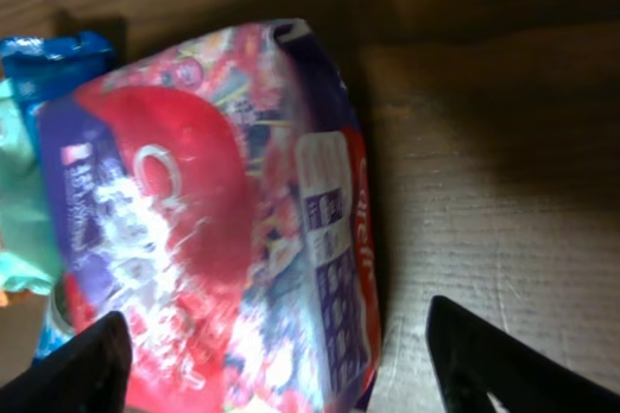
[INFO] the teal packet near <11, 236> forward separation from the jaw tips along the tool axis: 100 millimeters
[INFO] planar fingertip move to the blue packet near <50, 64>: Left: 103 millimeters / up: 53 millimeters
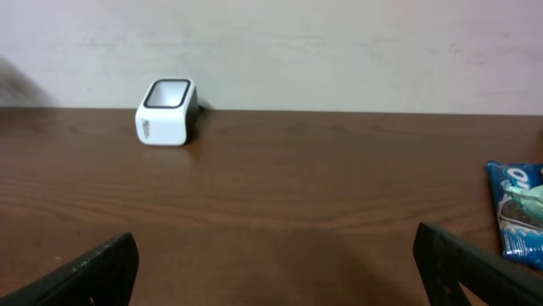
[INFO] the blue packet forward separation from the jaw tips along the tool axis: 165 millimeters
